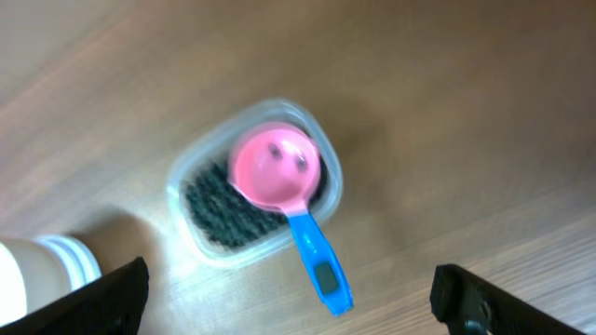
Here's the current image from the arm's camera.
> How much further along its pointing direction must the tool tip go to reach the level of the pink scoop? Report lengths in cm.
15.6cm
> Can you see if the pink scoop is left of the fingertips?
Yep
